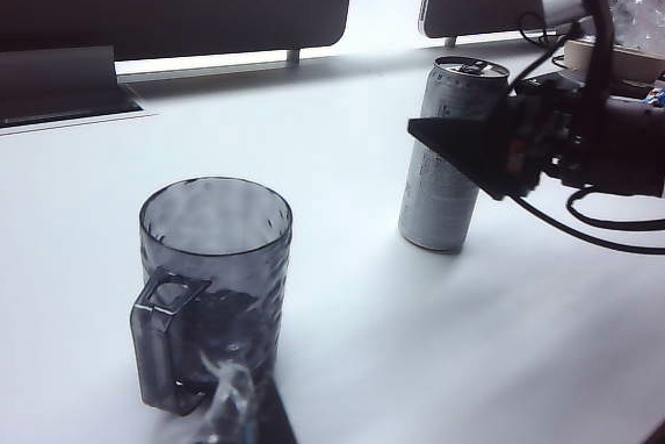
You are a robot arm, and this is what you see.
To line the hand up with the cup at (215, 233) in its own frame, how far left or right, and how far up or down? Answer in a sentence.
The in-plane displacement from the gripper axis to the cup at (215, 233) amounts to 4.5 centimetres left and 9.7 centimetres down.
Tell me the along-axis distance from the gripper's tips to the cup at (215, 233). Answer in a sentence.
Moving straight along its axis, the tool tip reaches the level of the cup at (215, 233) after 19.3 centimetres.
